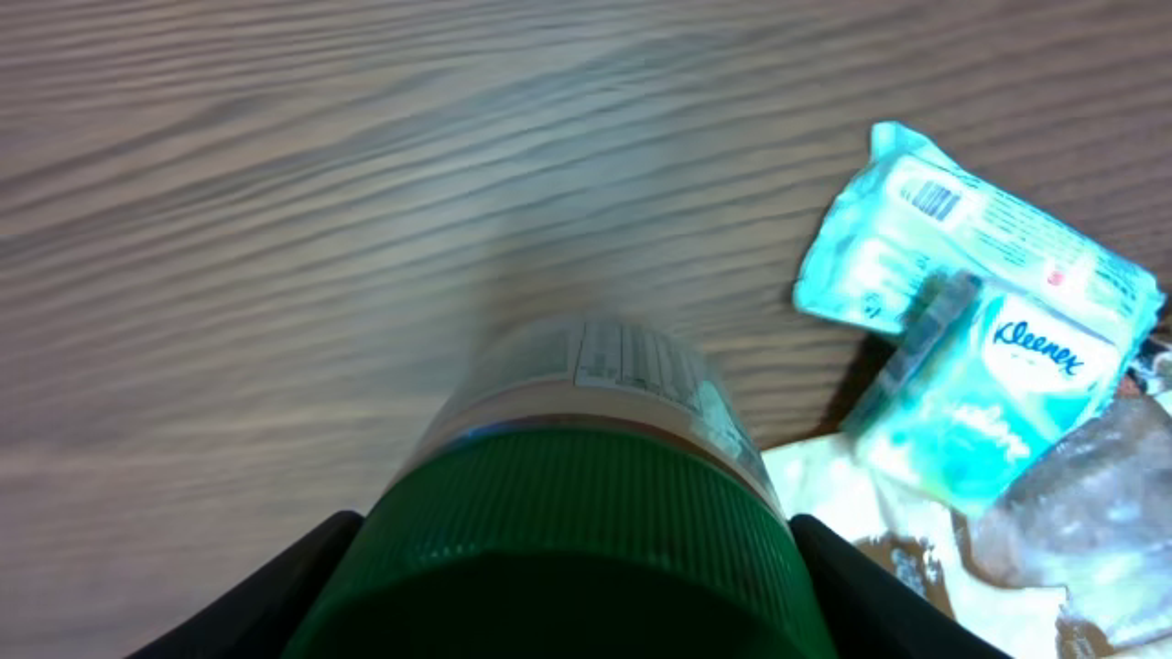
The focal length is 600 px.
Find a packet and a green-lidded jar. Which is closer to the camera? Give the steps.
Packet: at (998, 376), depth ≈ 19.0 cm
Green-lidded jar: at (575, 533), depth ≈ 5.7 cm
Compare the depths: 5.7 < 19.0
Answer: green-lidded jar
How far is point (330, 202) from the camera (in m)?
0.226
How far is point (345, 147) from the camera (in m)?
0.224
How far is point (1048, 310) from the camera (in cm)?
18.6
